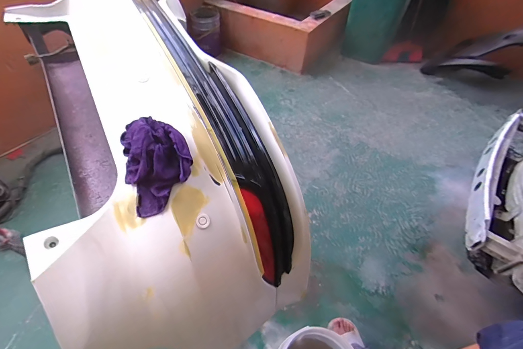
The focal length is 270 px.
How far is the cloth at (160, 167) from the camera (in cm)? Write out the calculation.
Edge pixels: (148, 116), (148, 217)
True span ≈ 21.9 cm
Span in pixels = 217 - 116 = 101 px
Depth = focal length · true span / span in pixels = 270 · 21.9 / 101 = 58.5 cm
